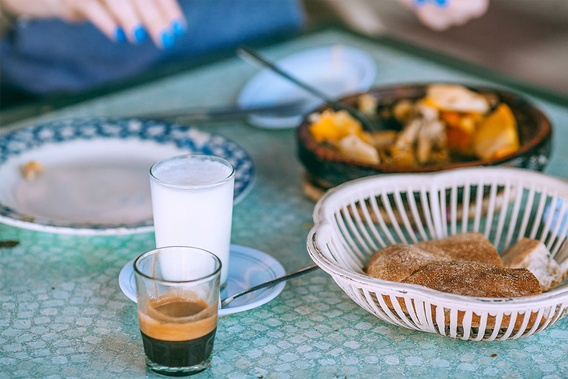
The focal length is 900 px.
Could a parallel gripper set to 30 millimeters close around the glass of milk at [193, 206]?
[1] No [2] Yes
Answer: 1
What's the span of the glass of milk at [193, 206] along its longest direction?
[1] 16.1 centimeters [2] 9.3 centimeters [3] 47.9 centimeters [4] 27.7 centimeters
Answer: 2
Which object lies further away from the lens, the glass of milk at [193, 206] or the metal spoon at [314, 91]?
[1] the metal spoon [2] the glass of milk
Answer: 1
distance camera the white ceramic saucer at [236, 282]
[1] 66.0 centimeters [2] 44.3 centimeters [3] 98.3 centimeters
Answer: 1
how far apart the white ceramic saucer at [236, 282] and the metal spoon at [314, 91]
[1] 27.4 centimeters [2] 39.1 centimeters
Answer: 1
